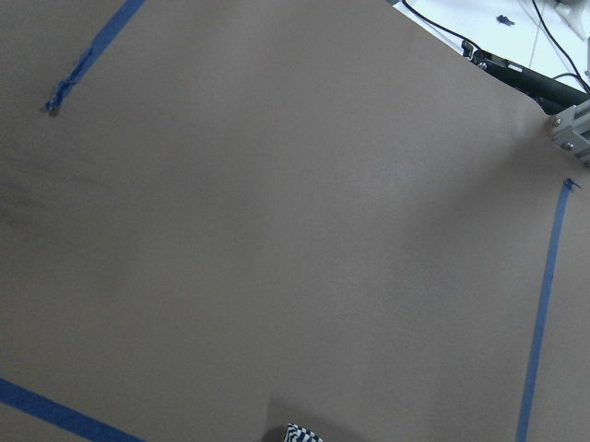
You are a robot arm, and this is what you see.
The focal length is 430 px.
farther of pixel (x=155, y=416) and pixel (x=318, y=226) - Pixel (x=318, y=226)
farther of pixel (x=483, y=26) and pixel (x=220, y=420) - Pixel (x=483, y=26)
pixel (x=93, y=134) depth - 27.2 centimeters
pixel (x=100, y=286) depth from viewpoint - 25.0 centimeters
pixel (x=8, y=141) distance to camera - 25.4 centimeters
